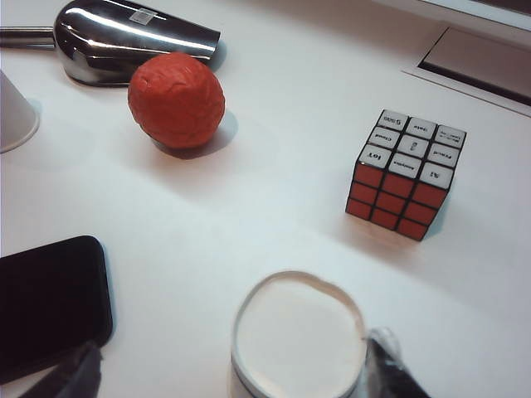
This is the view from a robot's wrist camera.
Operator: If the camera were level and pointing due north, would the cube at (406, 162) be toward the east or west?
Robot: East.
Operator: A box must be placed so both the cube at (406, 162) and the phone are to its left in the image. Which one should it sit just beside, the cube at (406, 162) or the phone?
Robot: The cube.
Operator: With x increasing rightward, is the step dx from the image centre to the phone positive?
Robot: No.
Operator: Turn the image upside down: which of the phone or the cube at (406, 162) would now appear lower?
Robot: The cube.
